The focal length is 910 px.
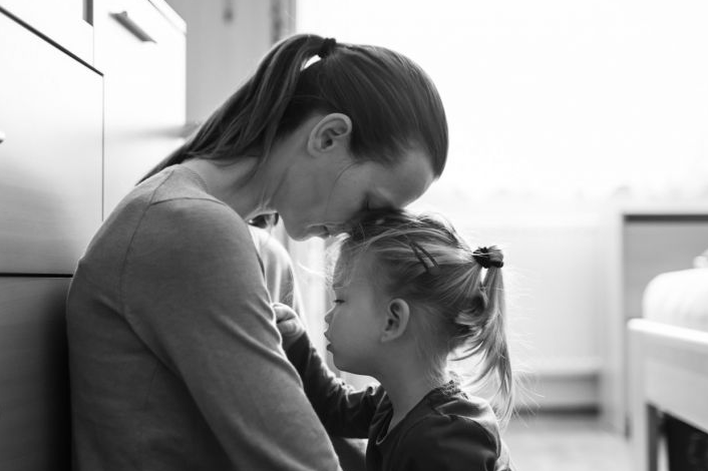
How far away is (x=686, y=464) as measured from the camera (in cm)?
186

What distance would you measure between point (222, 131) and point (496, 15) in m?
2.40

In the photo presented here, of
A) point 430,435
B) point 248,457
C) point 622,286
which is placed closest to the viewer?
point 248,457

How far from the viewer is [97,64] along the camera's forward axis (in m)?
1.02

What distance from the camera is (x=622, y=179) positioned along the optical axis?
312 centimetres

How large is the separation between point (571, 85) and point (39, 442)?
2.61m

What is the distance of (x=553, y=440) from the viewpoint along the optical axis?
2685mm

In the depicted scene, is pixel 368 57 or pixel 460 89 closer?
pixel 368 57

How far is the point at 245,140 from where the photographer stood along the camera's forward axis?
0.95 metres

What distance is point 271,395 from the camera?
0.75 meters

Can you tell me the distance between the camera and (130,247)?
803mm

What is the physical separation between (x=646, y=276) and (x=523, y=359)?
519 millimetres

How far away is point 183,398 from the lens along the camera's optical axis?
827mm

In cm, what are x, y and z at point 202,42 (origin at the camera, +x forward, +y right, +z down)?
(260, -43, -55)

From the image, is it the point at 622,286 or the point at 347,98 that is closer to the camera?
the point at 347,98

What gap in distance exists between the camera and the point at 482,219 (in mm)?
3213

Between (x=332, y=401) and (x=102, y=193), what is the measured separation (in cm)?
37

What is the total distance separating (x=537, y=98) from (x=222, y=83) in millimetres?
1163

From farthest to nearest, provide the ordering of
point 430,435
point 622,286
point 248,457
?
point 622,286 > point 430,435 > point 248,457

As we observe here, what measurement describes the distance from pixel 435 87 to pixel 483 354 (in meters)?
0.32

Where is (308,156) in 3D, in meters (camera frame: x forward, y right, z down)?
(0.96, -0.05, -0.08)

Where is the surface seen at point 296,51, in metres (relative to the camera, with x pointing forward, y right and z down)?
(0.97, -0.06, -0.20)
